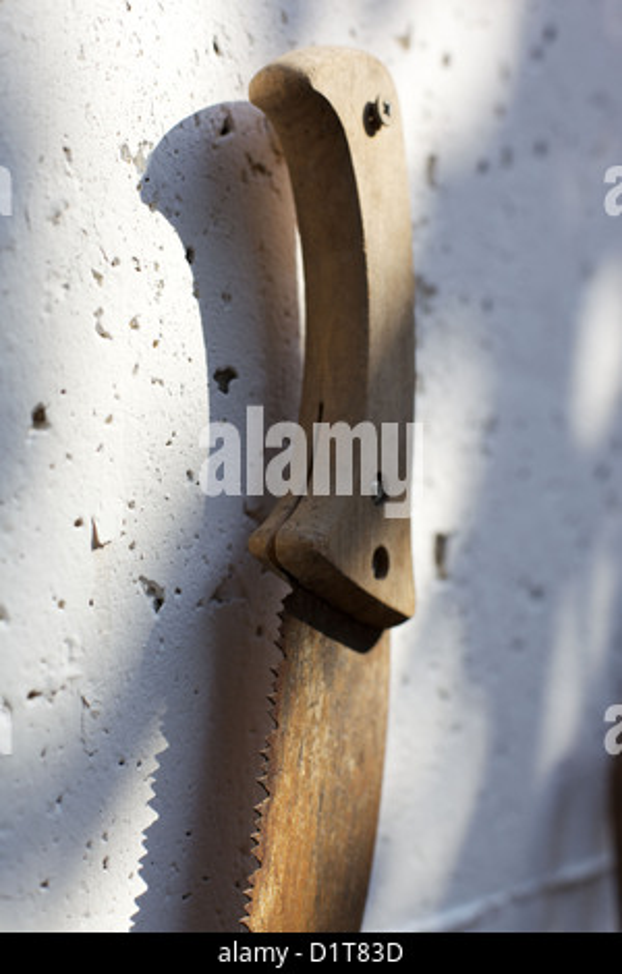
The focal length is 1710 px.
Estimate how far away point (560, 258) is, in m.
0.537
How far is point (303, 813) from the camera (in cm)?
39.8
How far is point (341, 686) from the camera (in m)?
0.408
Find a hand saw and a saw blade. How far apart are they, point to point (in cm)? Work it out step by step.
Hand saw: at (336, 527), depth ≈ 39.6 cm
Saw blade: at (318, 784), depth ≈ 40.1 cm
Difference in the image plane ≈ 6.1 cm
Depth difference = 40.1 − 39.6 = 0.5 cm
Distance = √(difference in the image plane² + depth difference²) = √(6.1² + 0.5²) = 6.1 cm
